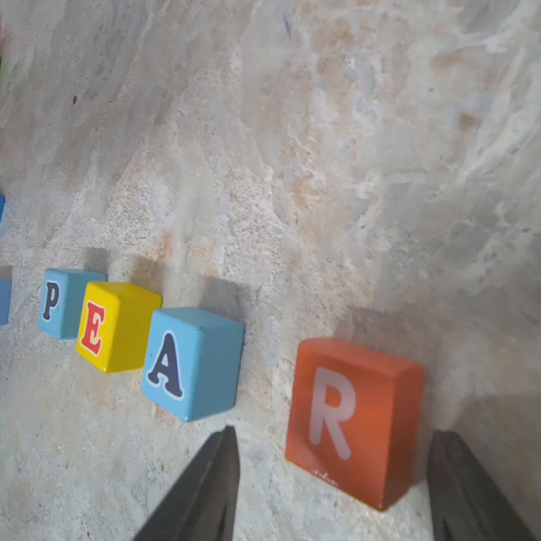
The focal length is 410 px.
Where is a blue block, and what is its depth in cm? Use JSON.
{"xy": [197, 339], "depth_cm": 13.2}
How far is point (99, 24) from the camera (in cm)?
25.3
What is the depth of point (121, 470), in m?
0.182
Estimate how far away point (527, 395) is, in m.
0.091
